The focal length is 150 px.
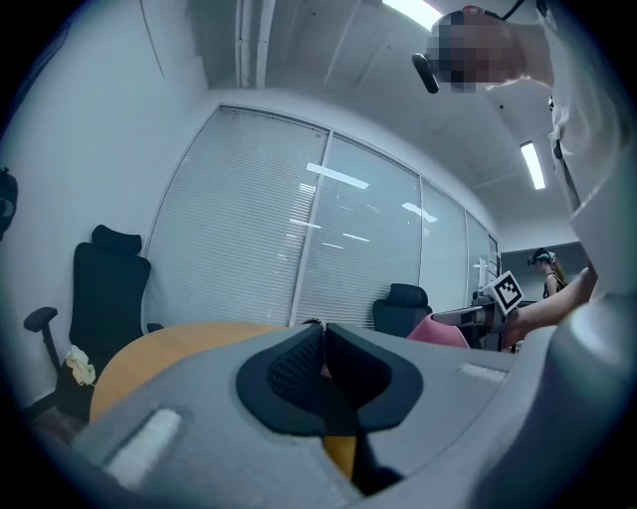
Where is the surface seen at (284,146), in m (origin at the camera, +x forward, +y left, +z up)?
(1.042, 0.285, 0.843)

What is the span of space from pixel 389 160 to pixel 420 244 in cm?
90.6

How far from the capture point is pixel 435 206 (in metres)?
1.466

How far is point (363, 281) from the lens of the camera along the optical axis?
1.095 m

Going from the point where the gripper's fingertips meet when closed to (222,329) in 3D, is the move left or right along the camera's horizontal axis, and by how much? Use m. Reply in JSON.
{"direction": "left", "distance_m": 0.492}

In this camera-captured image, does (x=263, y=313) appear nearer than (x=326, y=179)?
Yes

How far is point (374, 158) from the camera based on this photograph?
1.272 meters

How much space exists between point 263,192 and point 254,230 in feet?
0.906

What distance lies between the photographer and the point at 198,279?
2.589 ft

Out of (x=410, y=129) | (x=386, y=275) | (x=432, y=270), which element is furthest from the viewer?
(x=410, y=129)

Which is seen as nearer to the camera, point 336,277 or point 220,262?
point 220,262

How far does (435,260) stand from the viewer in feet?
4.472

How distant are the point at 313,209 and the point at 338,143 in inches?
28.52

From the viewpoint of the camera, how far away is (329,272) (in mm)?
1030

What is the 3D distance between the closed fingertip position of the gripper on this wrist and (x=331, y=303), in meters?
0.957

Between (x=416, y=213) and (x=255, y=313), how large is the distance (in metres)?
1.658

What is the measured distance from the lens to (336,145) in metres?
1.171

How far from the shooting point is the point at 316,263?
101.0cm

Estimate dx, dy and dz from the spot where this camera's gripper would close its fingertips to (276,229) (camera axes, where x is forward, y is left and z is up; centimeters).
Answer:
(85.4, 29.6, 20.3)

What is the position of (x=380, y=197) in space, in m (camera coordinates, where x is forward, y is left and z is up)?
(1.228, -0.535, 0.481)

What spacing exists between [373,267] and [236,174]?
1.237 meters

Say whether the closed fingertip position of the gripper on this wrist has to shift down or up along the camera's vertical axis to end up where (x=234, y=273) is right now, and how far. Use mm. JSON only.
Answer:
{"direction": "down", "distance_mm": 85}

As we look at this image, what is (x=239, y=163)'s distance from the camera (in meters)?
0.933

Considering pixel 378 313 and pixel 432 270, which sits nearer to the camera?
pixel 378 313

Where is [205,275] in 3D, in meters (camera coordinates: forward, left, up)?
(0.806, 0.717, -0.152)

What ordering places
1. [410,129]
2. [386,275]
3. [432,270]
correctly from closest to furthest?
[386,275] → [432,270] → [410,129]

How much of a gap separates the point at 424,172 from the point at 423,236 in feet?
2.780
